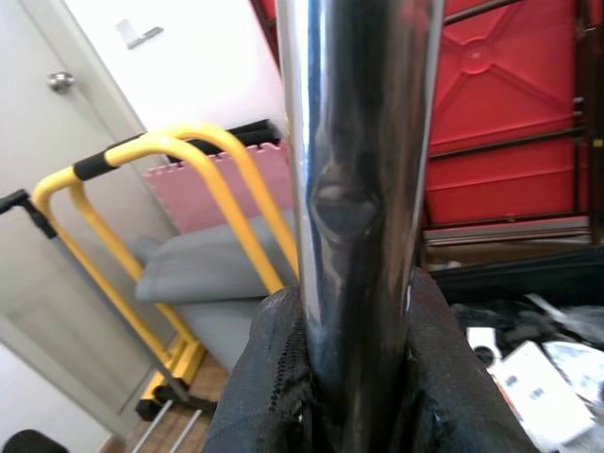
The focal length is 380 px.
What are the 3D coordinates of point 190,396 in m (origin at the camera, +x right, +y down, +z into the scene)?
(-0.319, 0.496, 1.089)

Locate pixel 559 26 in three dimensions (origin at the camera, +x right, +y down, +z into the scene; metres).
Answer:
(0.487, -0.371, 0.724)

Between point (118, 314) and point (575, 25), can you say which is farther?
point (118, 314)

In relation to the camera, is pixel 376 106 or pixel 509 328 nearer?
pixel 376 106

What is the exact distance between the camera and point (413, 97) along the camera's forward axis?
67mm

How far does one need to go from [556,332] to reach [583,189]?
1.203ft

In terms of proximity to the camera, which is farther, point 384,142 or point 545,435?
point 545,435

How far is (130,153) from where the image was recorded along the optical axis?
0.814m

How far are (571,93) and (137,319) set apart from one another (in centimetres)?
126.6

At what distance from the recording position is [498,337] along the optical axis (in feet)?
2.498

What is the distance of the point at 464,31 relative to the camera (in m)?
0.770

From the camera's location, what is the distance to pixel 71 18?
3.745 ft

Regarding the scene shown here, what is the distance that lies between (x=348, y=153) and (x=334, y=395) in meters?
0.044

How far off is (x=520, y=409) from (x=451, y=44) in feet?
2.317

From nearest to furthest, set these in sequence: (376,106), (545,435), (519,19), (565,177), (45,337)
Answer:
(376,106)
(545,435)
(519,19)
(565,177)
(45,337)

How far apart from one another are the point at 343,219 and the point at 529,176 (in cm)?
99.0

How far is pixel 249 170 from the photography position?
0.833 m

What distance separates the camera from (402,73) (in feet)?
0.213

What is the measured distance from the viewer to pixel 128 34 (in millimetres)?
1112

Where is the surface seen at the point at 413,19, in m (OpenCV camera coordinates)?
(0.018, -0.033, 0.061)

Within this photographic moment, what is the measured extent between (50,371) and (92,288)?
306 mm

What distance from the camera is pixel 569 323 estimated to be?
0.687 metres

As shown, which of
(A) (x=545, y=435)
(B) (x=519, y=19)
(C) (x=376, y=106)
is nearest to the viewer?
(C) (x=376, y=106)
